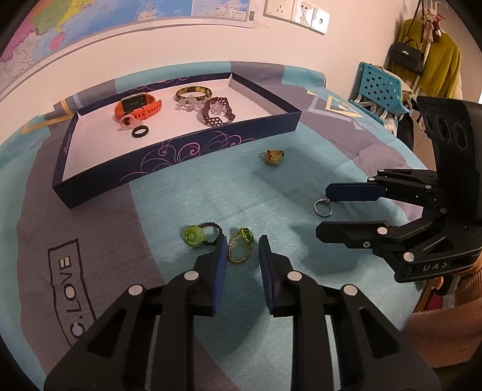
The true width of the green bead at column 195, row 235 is 0.6 inches.
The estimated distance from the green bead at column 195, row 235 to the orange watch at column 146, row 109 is 7.6 inches.
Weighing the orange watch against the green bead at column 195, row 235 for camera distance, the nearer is the green bead.
